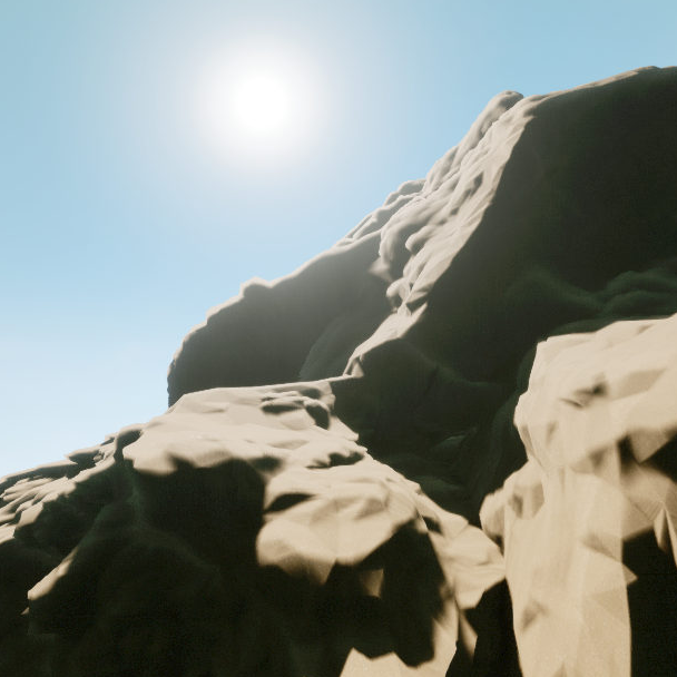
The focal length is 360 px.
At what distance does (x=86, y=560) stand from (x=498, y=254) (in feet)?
55.5

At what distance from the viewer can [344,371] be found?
704 inches

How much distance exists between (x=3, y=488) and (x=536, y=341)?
24.9 m

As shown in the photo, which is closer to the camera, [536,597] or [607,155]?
[536,597]

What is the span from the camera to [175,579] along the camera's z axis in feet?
22.9

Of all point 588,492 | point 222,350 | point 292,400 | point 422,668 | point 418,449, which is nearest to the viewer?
point 422,668

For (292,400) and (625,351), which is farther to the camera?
(292,400)

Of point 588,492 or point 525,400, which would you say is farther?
point 525,400

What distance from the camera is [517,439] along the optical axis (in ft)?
30.6

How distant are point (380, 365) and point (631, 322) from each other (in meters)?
9.31

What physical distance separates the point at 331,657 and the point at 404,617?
1.49 meters

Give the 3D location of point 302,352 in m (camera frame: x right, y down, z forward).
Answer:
(-3.29, 1.25, 32.53)

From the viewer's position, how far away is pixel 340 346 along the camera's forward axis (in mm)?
21888

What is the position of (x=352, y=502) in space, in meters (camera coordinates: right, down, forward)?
(0.29, 3.41, 7.45)

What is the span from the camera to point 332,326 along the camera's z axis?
26.0 meters

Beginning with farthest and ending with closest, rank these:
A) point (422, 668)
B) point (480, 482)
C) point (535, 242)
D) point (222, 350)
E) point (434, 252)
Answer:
point (222, 350) > point (434, 252) > point (535, 242) > point (480, 482) > point (422, 668)

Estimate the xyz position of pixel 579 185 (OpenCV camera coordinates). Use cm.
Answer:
(1149, -730, 1665)

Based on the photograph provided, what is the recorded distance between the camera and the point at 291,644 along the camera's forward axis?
5.16 metres

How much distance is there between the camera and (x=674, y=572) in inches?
188

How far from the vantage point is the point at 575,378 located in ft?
25.1

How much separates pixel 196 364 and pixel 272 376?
773cm

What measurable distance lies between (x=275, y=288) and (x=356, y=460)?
938 inches

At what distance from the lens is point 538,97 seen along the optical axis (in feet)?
70.6
